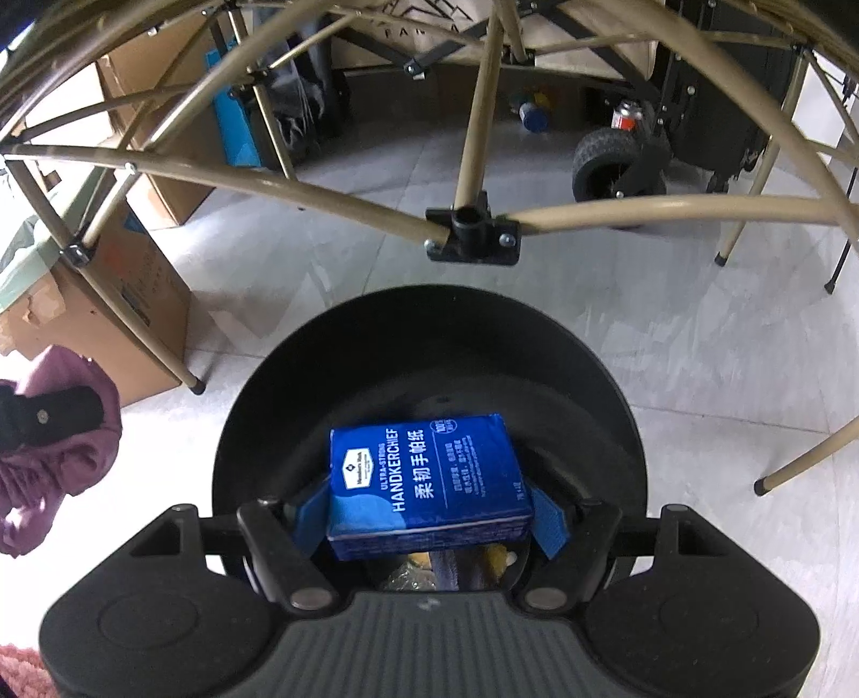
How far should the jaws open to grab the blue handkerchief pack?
0.062 m
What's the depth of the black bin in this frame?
0.196 m
